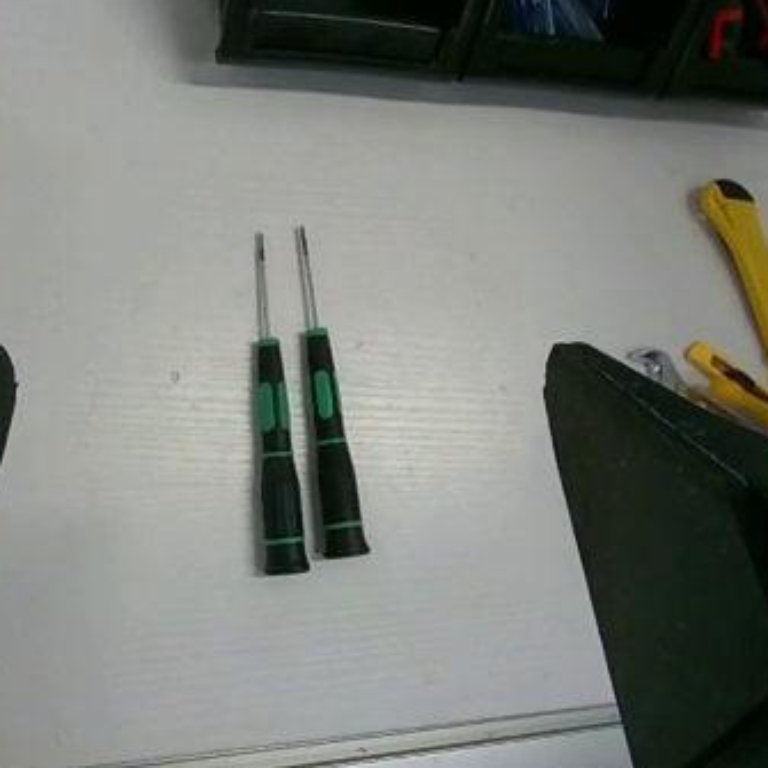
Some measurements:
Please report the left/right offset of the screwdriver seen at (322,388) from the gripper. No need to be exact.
right: 0.01 metres

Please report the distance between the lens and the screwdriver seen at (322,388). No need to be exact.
roughly 0.39 metres

